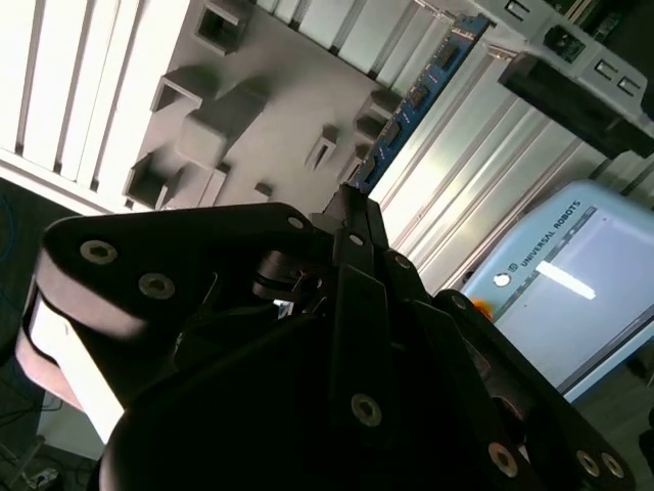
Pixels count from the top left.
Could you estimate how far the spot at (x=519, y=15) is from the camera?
About 181 millimeters
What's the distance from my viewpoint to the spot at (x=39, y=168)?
About 424 millimeters
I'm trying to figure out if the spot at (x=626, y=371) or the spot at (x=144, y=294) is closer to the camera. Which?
The spot at (x=144, y=294)
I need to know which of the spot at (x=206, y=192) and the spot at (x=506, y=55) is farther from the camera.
The spot at (x=206, y=192)
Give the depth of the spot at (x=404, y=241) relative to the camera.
About 444 millimeters
